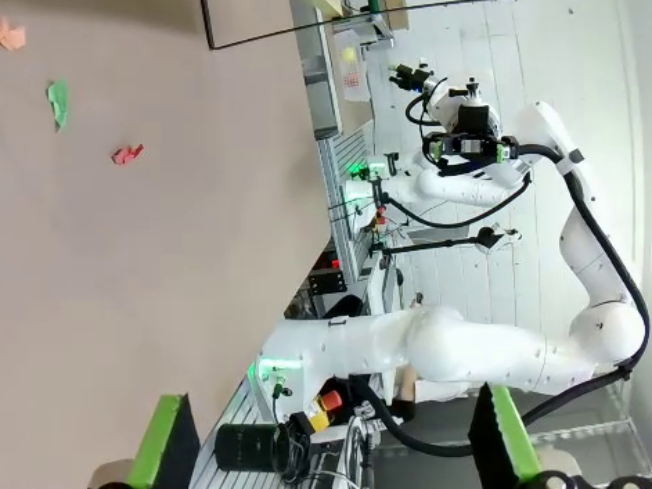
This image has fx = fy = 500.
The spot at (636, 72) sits 2937 mm from the camera.
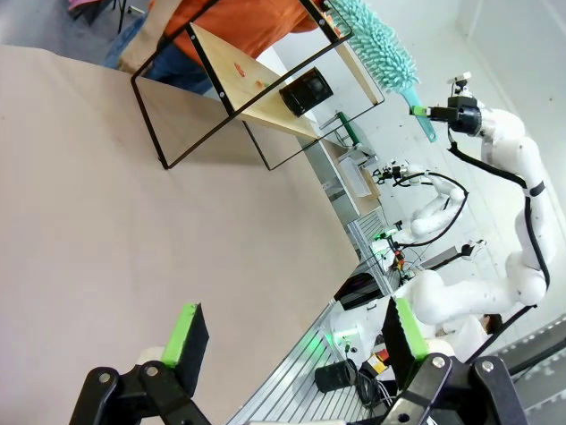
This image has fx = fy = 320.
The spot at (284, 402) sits 645 mm from the camera.
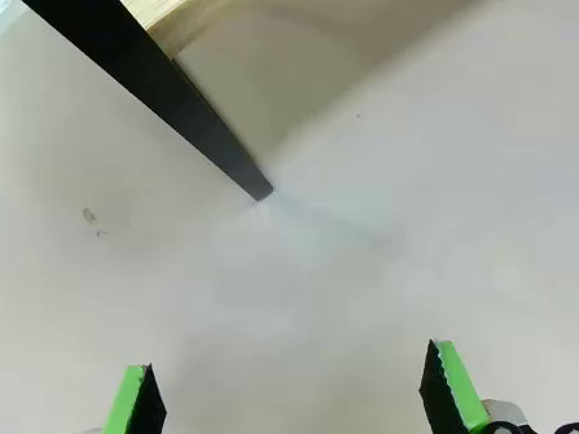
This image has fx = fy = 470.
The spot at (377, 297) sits 222 mm from the camera.
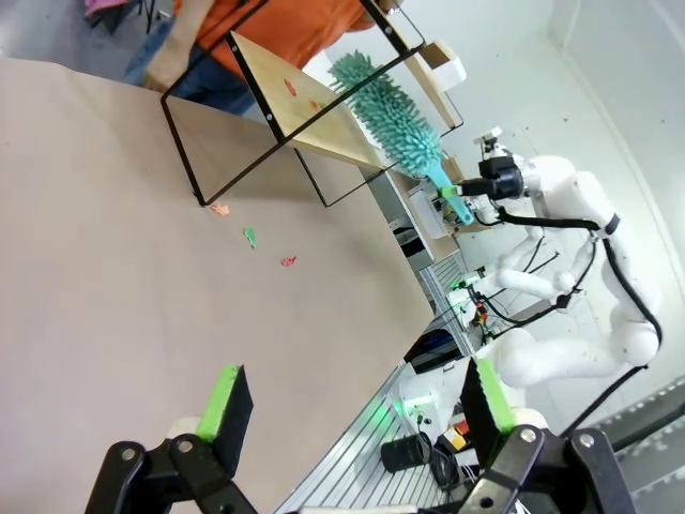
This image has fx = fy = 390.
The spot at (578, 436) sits 85 mm from the camera.
